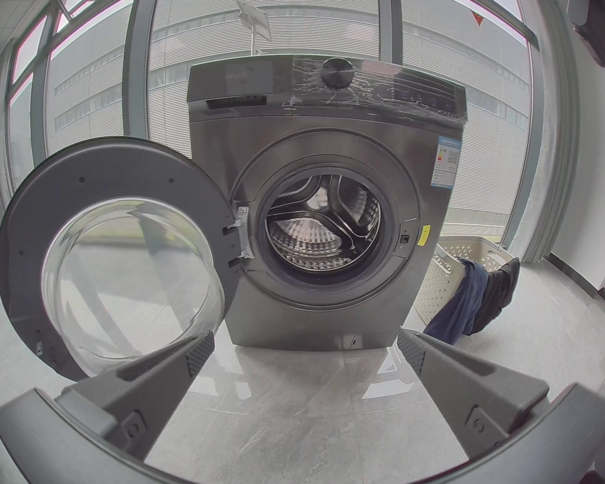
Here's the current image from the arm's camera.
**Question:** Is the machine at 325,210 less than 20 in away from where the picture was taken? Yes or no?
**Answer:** no

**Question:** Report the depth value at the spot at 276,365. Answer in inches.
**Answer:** 24.1

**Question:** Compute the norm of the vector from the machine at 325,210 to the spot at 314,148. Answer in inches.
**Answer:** 13.3

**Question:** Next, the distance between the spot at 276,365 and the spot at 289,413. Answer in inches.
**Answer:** 6.8

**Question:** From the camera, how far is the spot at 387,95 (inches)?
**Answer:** 11.3

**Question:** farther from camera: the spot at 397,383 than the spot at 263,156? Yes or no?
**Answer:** yes

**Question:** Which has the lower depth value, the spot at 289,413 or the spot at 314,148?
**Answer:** spot at 314,148

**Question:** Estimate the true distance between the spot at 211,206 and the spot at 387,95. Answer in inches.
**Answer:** 15.1

